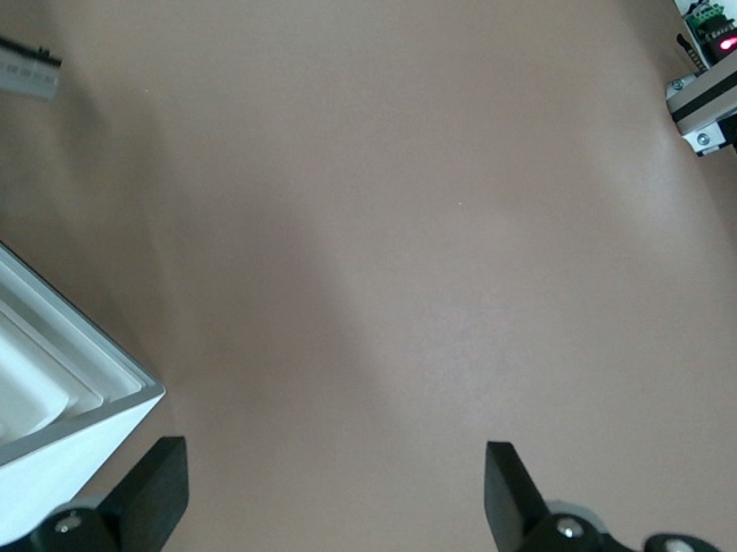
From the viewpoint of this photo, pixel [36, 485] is 13.6 in away.
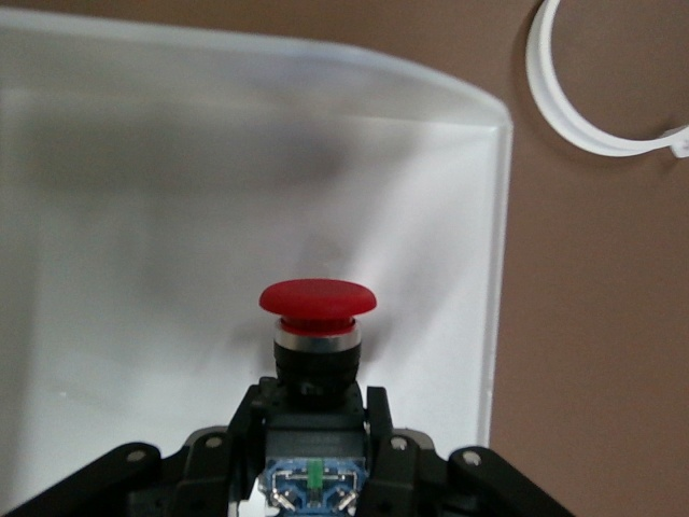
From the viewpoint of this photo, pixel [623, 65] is 13.2 in away.
